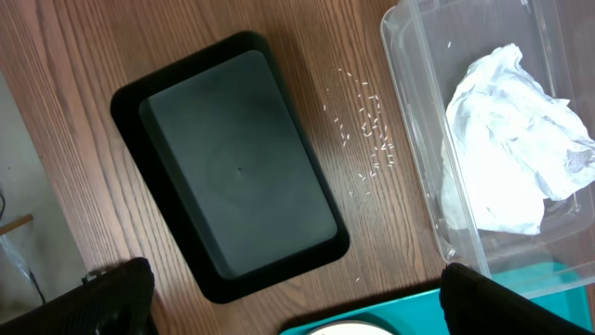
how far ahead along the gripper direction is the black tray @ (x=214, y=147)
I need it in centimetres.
Around 27.2 centimetres
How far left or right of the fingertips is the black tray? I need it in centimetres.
Left 10.3 centimetres
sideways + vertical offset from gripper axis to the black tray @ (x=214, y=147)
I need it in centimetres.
Left 10.3 centimetres / down 6.7 centimetres
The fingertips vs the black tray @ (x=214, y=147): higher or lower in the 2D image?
Lower
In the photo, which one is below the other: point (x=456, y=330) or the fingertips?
Point (x=456, y=330)
